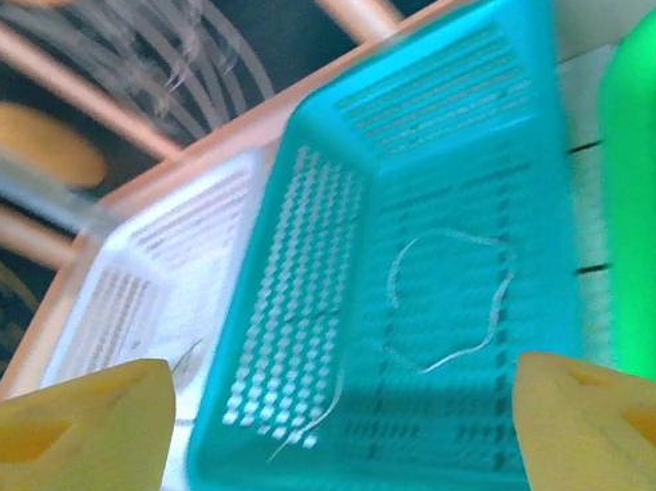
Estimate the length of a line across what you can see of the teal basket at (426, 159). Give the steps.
Real span: about 24.3 cm
Edge pixels: (252, 241), (572, 244)
Span in the image = sqrt((572 - 252)^2 + (244 - 241)^2) = 320 px
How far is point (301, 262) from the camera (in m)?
0.455
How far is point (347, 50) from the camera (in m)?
0.490
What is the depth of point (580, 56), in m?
0.441
